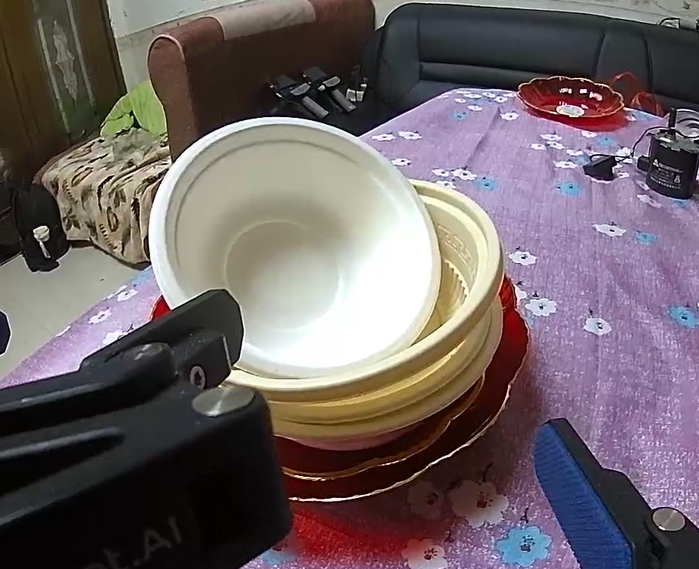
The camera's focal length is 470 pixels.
At what distance from the camera does the white bowl located at (301, 257) appear? Answer in a sentence. -> It's about 24.4 centimeters away.
At what distance from the camera does the cream bowls located at (459, 271) appear? Answer in a sentence. -> It's about 22.2 centimeters away.
At what distance from the camera does point (214, 199) appear? Answer in a sentence. -> It's about 21.6 centimeters away.
At what distance from the camera does point (683, 403) appear? Answer in a sentence. -> It's about 20.4 centimeters away.
